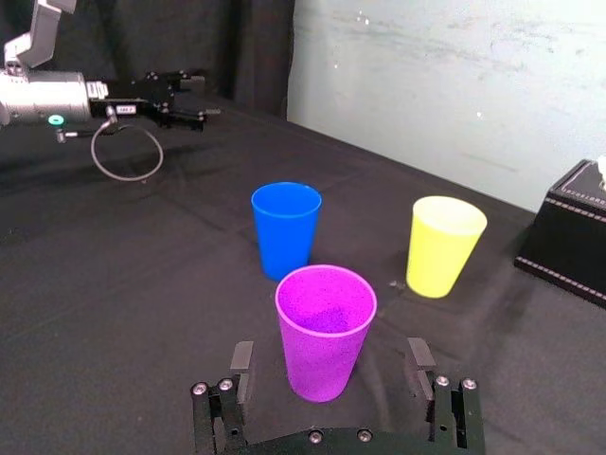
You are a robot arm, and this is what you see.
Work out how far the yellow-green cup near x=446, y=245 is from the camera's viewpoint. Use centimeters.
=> 31.5 cm.
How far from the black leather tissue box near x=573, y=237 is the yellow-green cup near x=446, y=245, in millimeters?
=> 145 mm.
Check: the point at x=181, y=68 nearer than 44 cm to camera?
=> No.
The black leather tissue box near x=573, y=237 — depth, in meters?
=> 0.356 m.
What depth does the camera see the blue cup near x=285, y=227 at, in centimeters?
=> 32.1 cm.
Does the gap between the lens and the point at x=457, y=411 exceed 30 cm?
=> No.
